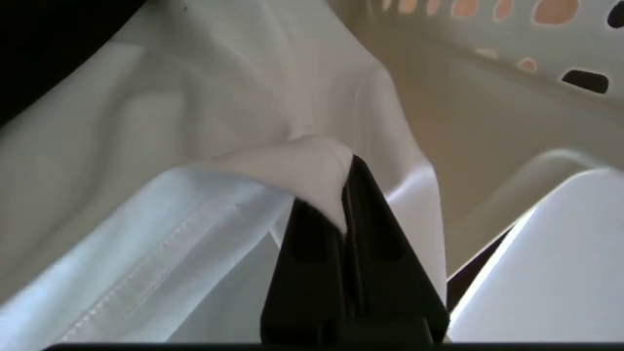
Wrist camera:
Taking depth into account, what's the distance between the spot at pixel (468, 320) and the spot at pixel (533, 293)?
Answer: Approximately 13.2 cm
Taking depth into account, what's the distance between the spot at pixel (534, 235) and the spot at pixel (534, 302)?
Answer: Approximately 10.1 cm
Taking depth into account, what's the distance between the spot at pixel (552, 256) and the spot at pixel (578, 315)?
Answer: Approximately 8.0 cm
